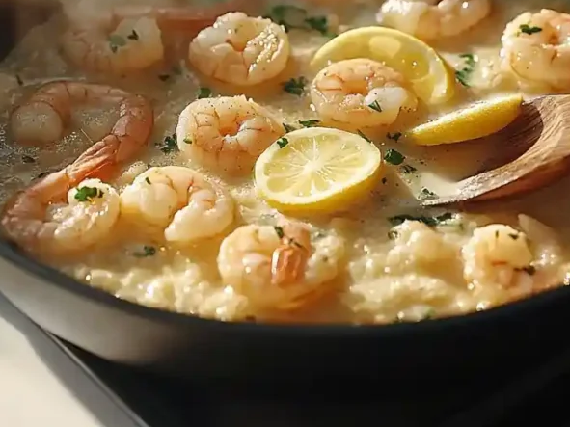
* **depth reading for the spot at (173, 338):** 19 inches.
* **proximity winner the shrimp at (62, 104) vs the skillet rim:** The skillet rim.
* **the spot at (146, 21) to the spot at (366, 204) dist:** 5 inches.
